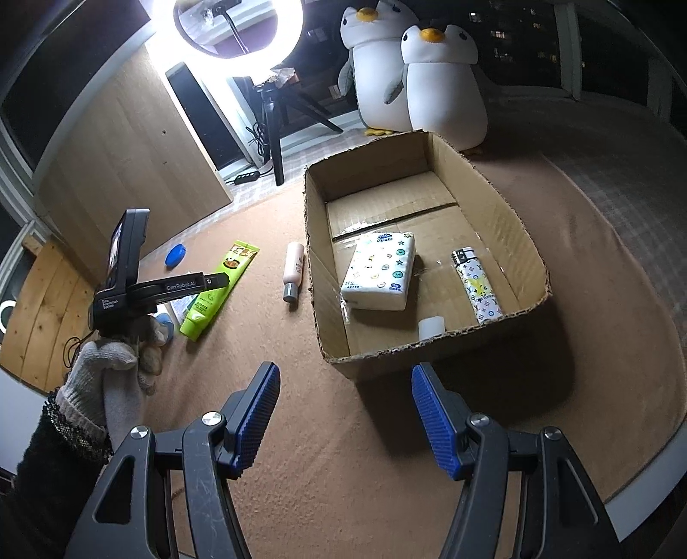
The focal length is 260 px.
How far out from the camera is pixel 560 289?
0.190 m

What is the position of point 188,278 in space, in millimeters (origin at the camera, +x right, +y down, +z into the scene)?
(-157, -20, 233)

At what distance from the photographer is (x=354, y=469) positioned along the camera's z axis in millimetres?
179

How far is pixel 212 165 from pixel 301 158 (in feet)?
0.584

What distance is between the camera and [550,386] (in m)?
0.158

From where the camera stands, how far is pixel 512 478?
134 millimetres

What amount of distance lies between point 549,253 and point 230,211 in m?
0.507

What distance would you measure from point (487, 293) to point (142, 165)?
61.9 cm

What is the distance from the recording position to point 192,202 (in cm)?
45.5

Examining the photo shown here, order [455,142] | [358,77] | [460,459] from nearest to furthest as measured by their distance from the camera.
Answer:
1. [460,459]
2. [455,142]
3. [358,77]

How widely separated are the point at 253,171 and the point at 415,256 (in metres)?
0.450

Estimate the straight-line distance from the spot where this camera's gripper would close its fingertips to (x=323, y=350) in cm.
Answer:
4.3

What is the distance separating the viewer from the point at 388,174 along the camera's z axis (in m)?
0.323

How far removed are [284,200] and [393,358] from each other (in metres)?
0.331

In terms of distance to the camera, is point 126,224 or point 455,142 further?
point 455,142

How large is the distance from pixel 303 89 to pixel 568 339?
596mm

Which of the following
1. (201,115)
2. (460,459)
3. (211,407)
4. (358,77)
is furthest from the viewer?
(201,115)

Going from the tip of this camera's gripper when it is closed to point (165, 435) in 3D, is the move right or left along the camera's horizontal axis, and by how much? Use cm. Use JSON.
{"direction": "left", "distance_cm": 6.1}

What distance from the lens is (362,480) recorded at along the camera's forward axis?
6.78 inches

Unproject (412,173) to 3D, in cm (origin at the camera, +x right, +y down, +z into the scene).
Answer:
(9.1, -16.9, 32.2)

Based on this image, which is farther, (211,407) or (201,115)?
(201,115)

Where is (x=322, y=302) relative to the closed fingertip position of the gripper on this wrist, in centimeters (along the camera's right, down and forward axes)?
(-1.9, -3.4, 7.8)

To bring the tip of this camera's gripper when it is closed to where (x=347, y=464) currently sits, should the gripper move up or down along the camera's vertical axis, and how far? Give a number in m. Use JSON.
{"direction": "down", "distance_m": 0.095}

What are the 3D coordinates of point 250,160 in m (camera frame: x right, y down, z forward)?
(-0.213, -0.311, 0.515)

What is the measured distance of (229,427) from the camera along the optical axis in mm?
70

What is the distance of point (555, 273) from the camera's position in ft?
0.653
